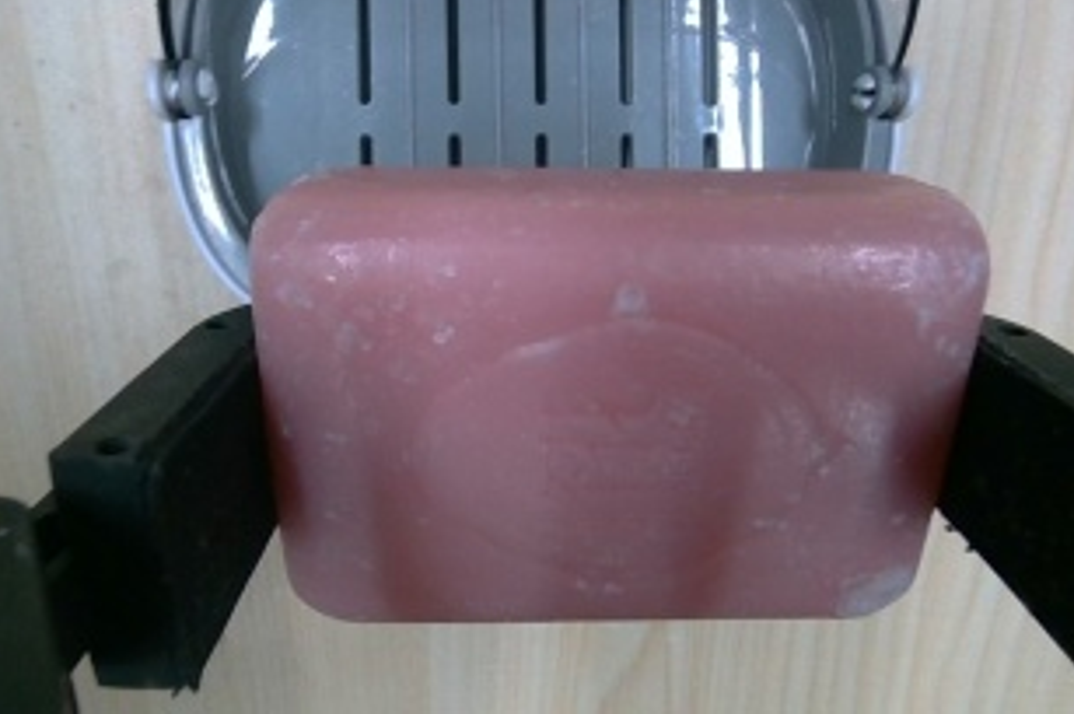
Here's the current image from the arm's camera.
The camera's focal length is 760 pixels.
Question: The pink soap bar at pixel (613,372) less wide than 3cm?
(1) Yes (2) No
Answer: (2) No

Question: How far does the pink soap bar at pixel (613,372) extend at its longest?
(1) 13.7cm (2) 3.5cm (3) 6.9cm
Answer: (3) 6.9cm

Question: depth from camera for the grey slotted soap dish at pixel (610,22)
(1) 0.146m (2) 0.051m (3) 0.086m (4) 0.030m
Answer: (1) 0.146m

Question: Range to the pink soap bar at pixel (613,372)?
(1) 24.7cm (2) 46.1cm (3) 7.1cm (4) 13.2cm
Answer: (3) 7.1cm

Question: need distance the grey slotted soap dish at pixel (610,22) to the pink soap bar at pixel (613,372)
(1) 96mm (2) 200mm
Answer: (1) 96mm

